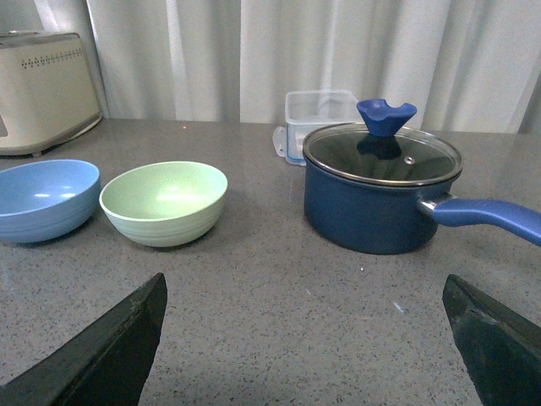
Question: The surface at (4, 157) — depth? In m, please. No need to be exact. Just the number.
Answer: 0.58

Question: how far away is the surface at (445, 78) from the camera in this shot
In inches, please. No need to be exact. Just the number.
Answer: 26

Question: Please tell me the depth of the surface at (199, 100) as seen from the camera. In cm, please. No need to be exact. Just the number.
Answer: 72

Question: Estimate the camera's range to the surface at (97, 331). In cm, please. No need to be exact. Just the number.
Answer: 7

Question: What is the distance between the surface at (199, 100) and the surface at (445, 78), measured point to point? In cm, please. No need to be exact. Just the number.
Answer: 51

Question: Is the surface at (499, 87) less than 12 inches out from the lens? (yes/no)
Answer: no

